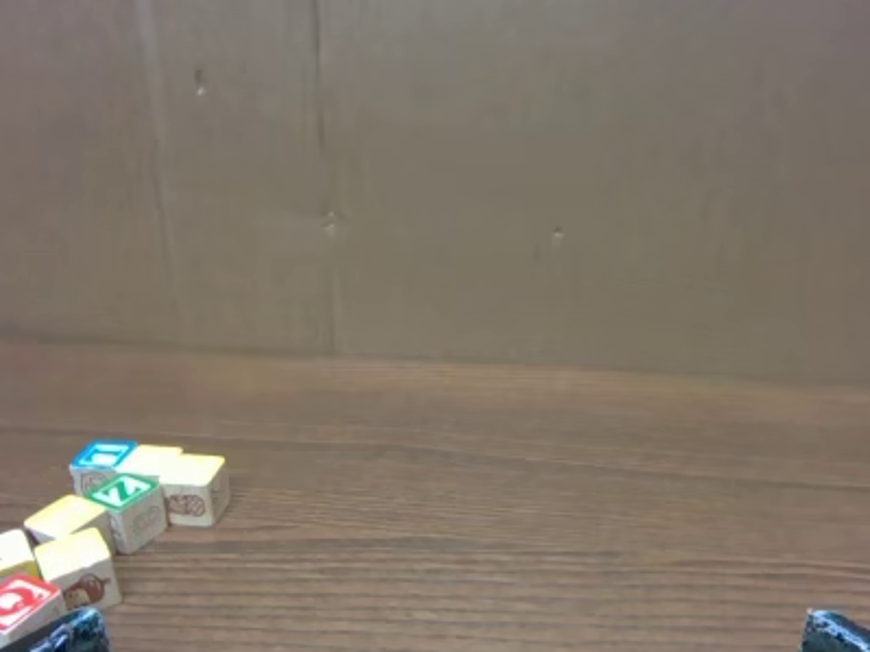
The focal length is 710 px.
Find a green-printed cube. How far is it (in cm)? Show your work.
Position in the image: (134, 500)
Opposite edges: (115, 477), (150, 540)
Size in the image = sqrt((150 - 115)**2 + (540 - 477)**2) = 72 px
Real size ~ 4.1 cm
Depth = focal length * real size / size in the image = 710 * 4.1 / 72 = 40.4 cm
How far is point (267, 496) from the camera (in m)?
0.448
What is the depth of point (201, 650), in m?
0.333
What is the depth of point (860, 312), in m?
0.587
